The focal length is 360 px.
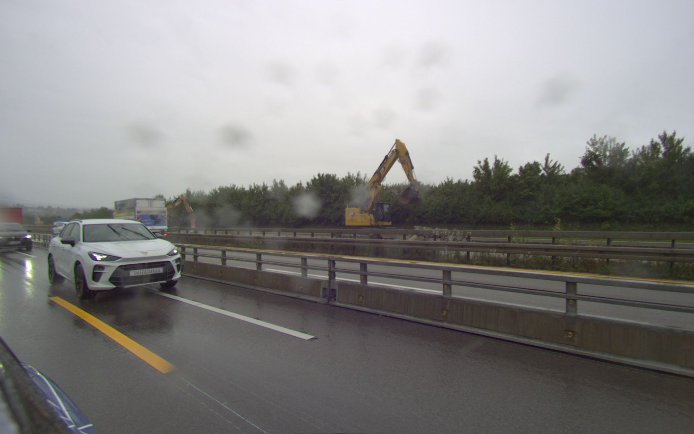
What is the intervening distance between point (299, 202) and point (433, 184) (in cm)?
2050

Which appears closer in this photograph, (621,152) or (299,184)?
(621,152)

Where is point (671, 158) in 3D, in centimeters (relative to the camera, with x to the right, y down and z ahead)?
(2658, -451, 2905)

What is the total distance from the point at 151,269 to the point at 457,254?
970 centimetres

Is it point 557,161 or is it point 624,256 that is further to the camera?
point 557,161

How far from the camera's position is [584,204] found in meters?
31.6

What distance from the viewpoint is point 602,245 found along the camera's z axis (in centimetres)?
1028

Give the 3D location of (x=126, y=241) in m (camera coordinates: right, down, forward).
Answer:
(-5.03, 0.57, 8.44)

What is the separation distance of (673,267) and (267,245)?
54.9 ft

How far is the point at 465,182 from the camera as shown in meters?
39.9

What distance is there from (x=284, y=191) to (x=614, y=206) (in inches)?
1723

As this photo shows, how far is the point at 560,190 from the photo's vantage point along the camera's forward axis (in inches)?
1326

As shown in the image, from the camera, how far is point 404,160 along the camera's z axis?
1163 inches

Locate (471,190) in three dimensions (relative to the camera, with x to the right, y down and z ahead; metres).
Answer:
(14.50, -2.81, 40.34)

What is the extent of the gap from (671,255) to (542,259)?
3041 mm

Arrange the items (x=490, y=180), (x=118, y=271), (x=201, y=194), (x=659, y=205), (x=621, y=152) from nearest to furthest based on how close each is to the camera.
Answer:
1. (x=118, y=271)
2. (x=659, y=205)
3. (x=621, y=152)
4. (x=490, y=180)
5. (x=201, y=194)

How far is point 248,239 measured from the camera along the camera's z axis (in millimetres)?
21080

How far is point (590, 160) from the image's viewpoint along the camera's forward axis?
31.8m

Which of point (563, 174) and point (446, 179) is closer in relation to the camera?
point (563, 174)

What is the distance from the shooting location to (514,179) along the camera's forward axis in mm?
36538

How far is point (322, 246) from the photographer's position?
17.9 m

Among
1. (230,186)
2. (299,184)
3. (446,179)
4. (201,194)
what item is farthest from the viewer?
(201,194)

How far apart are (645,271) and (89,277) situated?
1334cm
